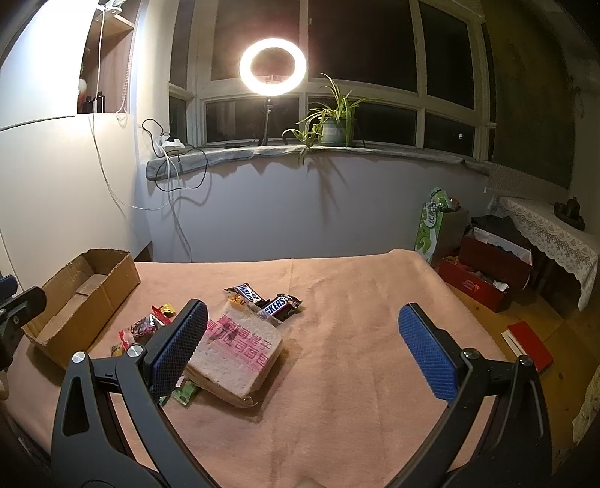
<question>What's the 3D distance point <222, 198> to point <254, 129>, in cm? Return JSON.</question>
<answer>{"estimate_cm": 85.0}</answer>
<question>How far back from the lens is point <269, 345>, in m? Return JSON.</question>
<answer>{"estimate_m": 0.228}</answer>
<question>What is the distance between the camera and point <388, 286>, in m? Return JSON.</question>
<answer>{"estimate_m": 0.367}</answer>
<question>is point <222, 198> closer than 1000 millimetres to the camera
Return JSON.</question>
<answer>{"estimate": true}</answer>
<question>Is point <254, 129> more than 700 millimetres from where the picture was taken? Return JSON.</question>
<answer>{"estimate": true}</answer>
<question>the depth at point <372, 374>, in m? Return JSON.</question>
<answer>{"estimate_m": 0.220}</answer>
